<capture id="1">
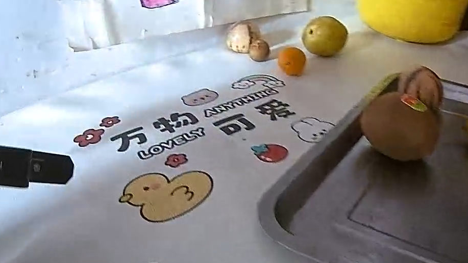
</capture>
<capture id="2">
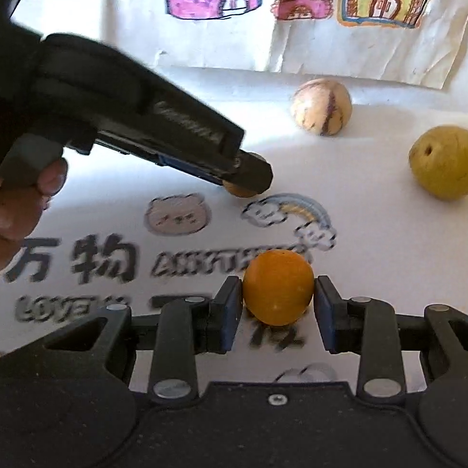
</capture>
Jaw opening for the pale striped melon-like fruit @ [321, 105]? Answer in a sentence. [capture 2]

The physical width of the pale striped melon-like fruit @ [321, 105] comes out to 4.8 cm.

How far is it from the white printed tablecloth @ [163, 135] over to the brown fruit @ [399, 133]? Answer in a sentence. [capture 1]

The white printed tablecloth @ [163, 135] and the brown fruit @ [399, 133] sit about 20.6 cm from each other.

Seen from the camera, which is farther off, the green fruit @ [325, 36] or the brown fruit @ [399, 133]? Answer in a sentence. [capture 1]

Depth comparison of the green fruit @ [325, 36] and the brown fruit @ [399, 133]: the farther is the green fruit.

